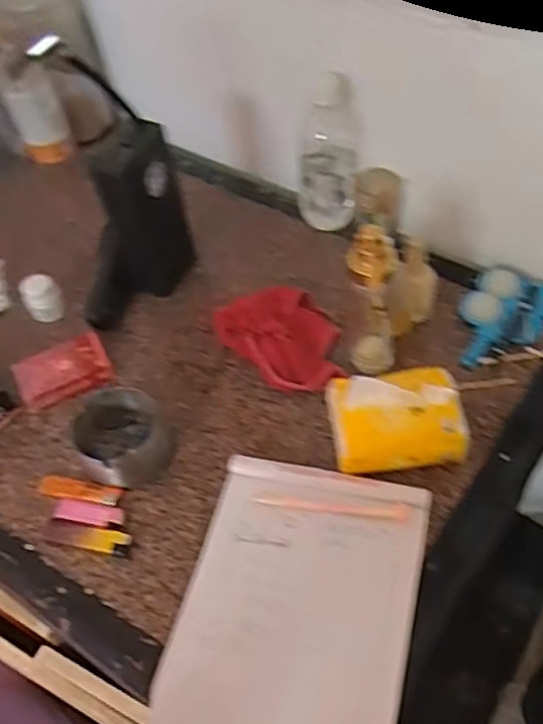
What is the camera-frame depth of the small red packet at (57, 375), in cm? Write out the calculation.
Opposite edges: (18, 395), (107, 354)
Real span parallel to the image plane ≈ 10.3 cm
Span in pixels = √((107 - 18)² + (395 - 354)²) = 98 px
Focal length ≈ 660 px
Distance = focal length × real span / span in pixels = 660 × 10.3 / 98 = 69.4 cm
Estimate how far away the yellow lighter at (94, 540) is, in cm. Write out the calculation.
Opposite edges: (44, 531), (133, 545)
Real span parallel to the image plane ≈ 8.2 cm
Span in pixels = √((133 - 44)² + (545 - 531)²) = 90 px
Distance = focal length × real span / span in pixels = 660 × 8.2 / 90 = 60.1 cm
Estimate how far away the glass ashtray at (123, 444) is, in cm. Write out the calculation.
Opposite edges: (70, 435), (175, 435)
Real span parallel to the image plane ≈ 10.2 cm
Span in pixels = 175 - 70 = 105 px
Distance = focal length × real span / span in pixels = 660 × 10.2 / 105 = 64.1 cm
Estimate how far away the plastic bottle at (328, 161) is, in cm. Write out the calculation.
Opposite edges: (334, 71), (323, 231)
Real span parallel to the image plane ≈ 18.8 cm
Span in pixels = √((334 - 323)² + (231 - 71)²) = 160 px
Distance = focal length × real span / span in pixels = 660 × 18.8 / 160 = 77.5 cm
